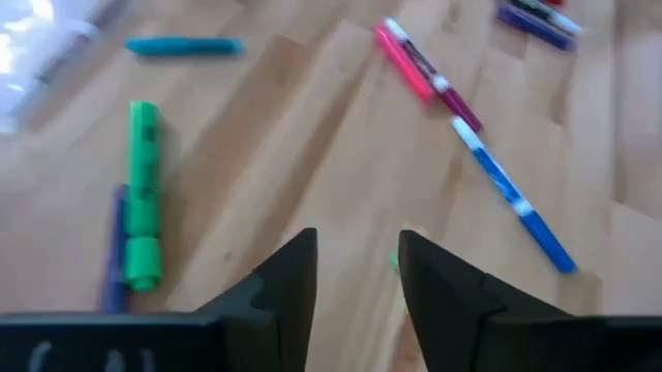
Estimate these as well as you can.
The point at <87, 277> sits 0.190 m from the camera.
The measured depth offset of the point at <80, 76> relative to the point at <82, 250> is 0.051 m.
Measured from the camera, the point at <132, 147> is 0.214 m away.
